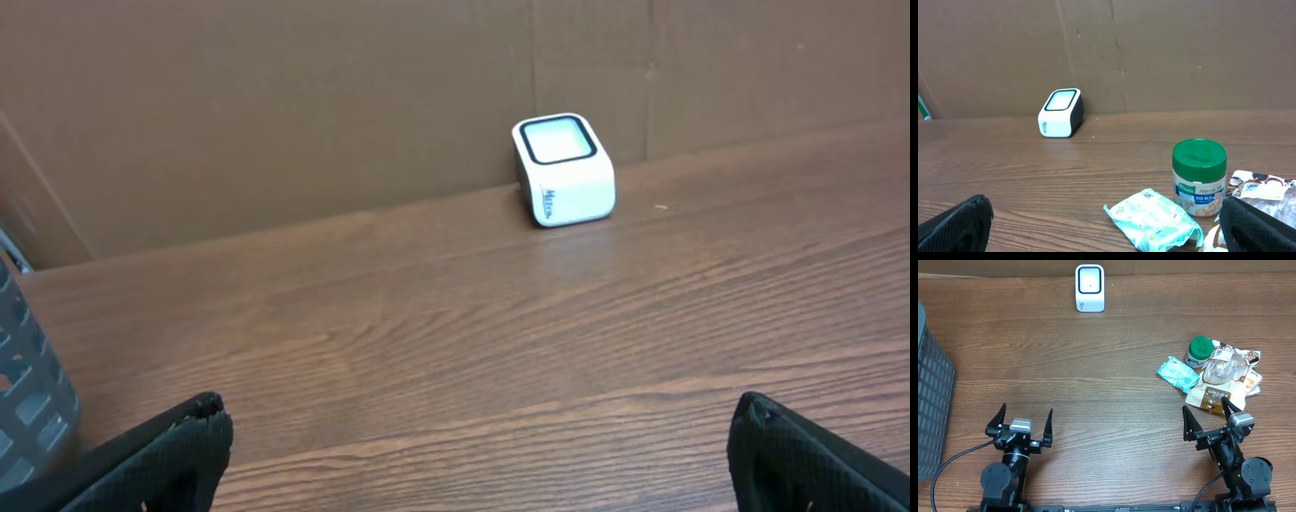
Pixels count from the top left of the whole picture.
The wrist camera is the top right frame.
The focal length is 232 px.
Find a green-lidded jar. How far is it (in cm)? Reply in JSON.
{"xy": [1199, 176], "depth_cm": 27.3}
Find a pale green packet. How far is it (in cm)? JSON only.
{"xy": [1154, 220], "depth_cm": 27.9}
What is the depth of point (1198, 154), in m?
0.289
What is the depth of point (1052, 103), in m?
0.601
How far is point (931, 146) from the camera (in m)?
0.656
